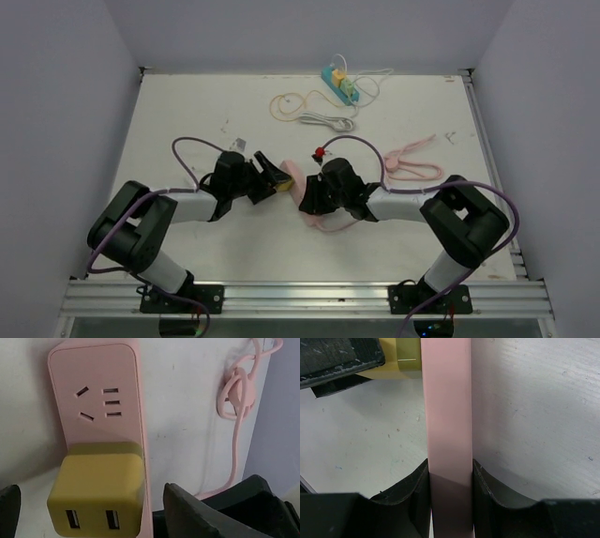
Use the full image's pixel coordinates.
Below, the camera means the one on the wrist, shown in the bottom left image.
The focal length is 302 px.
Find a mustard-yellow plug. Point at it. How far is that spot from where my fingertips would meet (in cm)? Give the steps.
Where the fingertips would meet: pixel (92, 488), depth ≈ 14.8 cm
Mustard-yellow plug: pixel (98, 498), depth ≈ 12.7 cm
Ahead = object depth - fingertip depth = 12.7 - 14.8 = -2.1 cm
Right of the fingertips ≈ 0.4 cm
Down from the fingertips ≈ 0.1 cm
Distance = √(ahead² + right² + down²) = √((-2.1)² + 0.4² + 0.1²) = 2.1 cm
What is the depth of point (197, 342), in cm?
30.6
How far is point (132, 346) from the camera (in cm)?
13.1
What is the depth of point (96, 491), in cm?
13.0
